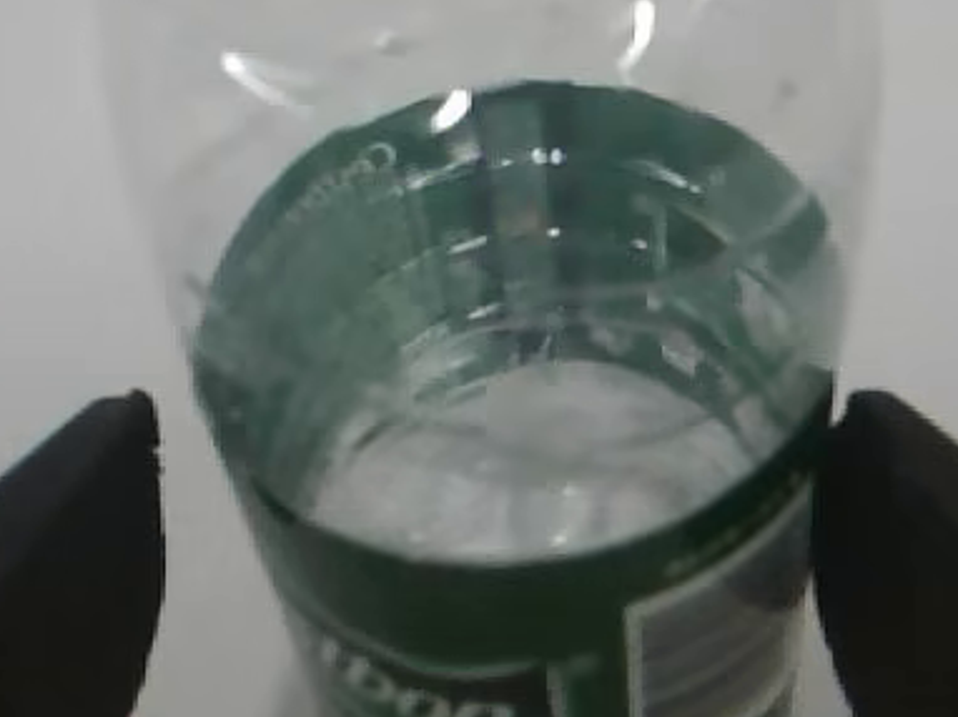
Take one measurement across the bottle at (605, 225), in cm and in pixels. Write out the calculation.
Real span ≈ 13.7 cm
Endpoints: (151, 225), (858, 225)
Span in pixels = 858 - 151 = 707 px
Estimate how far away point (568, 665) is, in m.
0.10
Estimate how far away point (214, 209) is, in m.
0.25
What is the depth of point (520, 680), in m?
0.10
